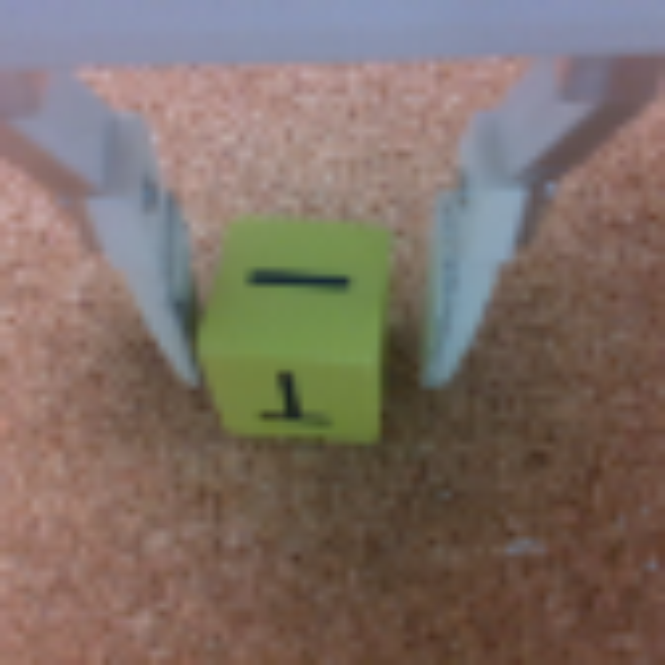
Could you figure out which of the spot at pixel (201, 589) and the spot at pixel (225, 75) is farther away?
the spot at pixel (225, 75)
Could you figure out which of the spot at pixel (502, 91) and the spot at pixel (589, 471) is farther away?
the spot at pixel (502, 91)
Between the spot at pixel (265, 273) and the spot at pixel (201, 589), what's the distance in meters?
0.065 metres
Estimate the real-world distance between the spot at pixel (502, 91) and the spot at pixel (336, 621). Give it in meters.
0.155 metres
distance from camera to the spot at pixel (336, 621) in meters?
0.164 metres
